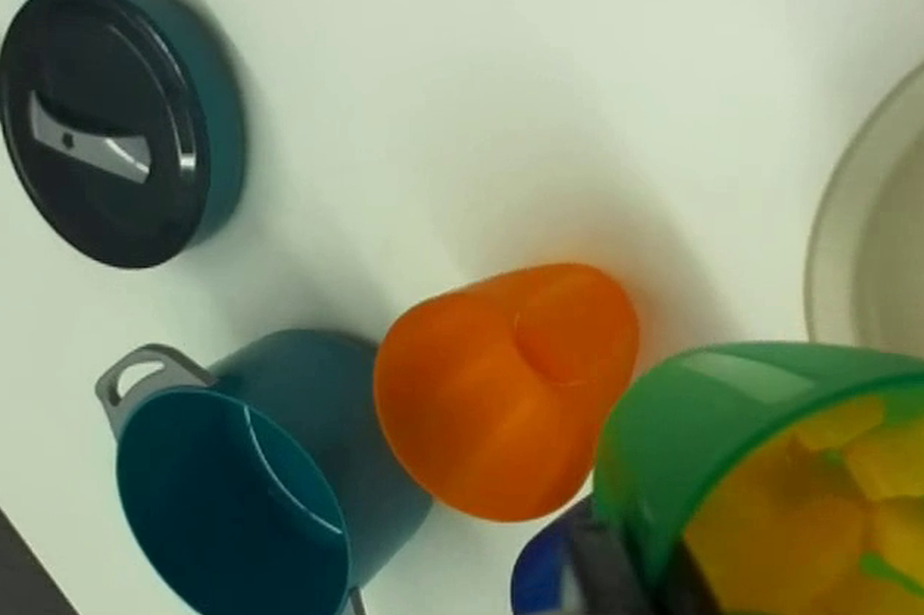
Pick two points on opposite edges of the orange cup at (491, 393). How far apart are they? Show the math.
Actual span ≈ 8.7 cm
Edge pixels: (444, 502), (548, 265)
Span in the image = √((548 − 444)² + (502 − 265)²) = 259 px
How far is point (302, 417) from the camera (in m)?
0.396
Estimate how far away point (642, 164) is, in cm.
36.0
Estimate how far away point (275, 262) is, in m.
0.457
